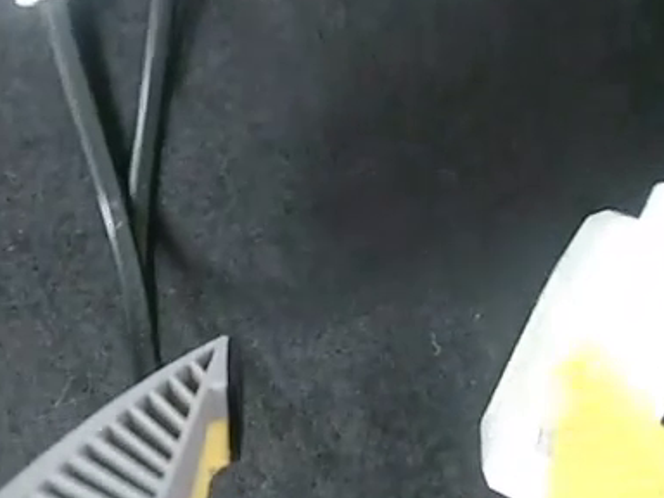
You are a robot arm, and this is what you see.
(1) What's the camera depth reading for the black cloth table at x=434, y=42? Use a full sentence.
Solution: The depth at the black cloth table at x=434, y=42 is 0.143 m.
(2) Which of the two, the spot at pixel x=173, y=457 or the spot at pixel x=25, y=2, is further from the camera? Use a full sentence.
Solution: Seen from the camera, of the spot at pixel x=173, y=457 and the spot at pixel x=25, y=2 the further one is the spot at pixel x=25, y=2.
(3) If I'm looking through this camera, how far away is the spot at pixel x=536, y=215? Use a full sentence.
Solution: The z-distance from the camera to the spot at pixel x=536, y=215 is 0.148 m.
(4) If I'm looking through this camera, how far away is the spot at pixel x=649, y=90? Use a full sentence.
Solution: Relative to the camera, the spot at pixel x=649, y=90 sits at a depth of 0.143 m.
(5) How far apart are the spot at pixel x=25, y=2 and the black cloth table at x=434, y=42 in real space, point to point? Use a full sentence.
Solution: The direct distance between the spot at pixel x=25, y=2 and the black cloth table at x=434, y=42 works out to 0.075 m.
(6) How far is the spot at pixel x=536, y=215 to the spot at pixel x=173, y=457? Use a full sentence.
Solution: distance from the spot at pixel x=536, y=215 to the spot at pixel x=173, y=457 is roughly 0.082 m
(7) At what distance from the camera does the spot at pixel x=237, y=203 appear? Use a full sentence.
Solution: The depth at the spot at pixel x=237, y=203 is 0.152 m.
